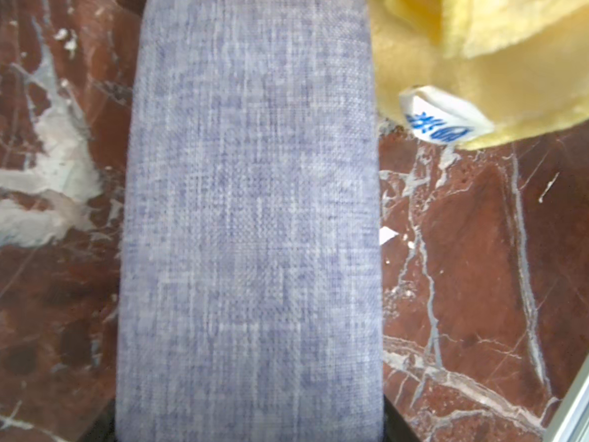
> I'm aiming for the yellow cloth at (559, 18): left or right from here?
right
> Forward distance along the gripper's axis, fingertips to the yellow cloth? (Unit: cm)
2.8 centimeters
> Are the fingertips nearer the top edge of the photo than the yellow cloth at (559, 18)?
no
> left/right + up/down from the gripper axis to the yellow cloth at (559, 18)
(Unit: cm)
right: 7.2 centimeters, up: 9.1 centimeters
